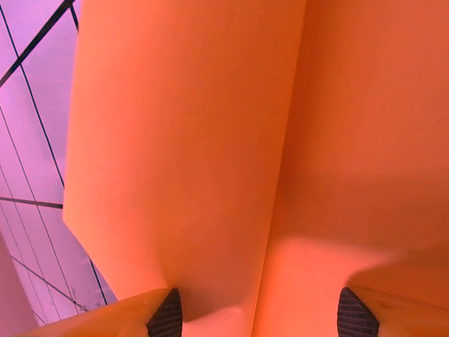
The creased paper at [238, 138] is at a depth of 88 mm.
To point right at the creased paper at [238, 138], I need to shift 6 mm left and 42 mm up.
